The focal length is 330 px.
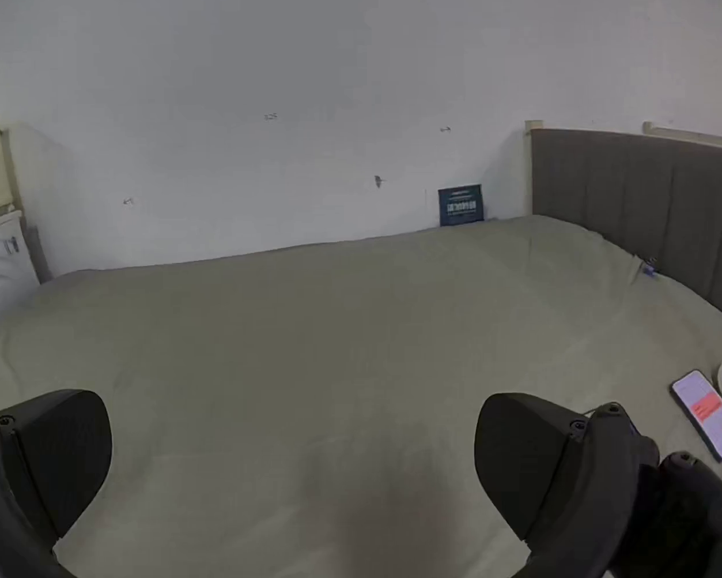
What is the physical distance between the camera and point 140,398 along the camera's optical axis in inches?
17.66

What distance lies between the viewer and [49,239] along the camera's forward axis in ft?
3.474

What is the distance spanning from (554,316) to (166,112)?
131.4 centimetres

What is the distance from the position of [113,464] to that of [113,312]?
1.863ft

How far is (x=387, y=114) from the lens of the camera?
1025mm

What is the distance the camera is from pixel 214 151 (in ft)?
3.306

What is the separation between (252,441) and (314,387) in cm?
12.8

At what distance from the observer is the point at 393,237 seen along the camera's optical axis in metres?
1.124

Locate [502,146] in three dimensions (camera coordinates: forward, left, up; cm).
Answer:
(110.8, -56.1, 50.9)

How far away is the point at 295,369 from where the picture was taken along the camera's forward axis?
1.744 ft

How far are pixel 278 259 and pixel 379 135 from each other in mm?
555

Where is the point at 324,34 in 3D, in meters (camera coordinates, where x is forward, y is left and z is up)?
(0.875, 0.088, 0.852)

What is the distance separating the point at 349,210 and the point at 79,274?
1.201 metres

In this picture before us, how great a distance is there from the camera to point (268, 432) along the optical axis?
0.413m

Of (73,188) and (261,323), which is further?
(73,188)

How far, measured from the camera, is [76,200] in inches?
39.48

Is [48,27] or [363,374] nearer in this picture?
[363,374]

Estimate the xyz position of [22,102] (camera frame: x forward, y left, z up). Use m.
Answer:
(0.746, 1.536, 0.801)

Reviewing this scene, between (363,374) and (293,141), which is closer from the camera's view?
(363,374)

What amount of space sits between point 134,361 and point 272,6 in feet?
3.824

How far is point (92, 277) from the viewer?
3.330 feet
